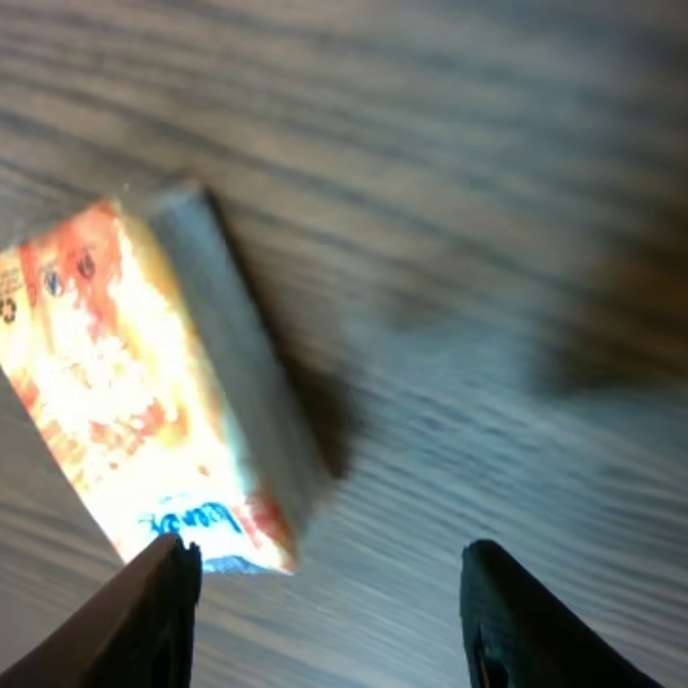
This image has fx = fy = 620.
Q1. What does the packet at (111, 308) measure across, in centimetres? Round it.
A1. 5 centimetres

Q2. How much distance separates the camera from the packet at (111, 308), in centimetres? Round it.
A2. 10 centimetres

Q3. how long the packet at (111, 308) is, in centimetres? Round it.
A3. 7 centimetres

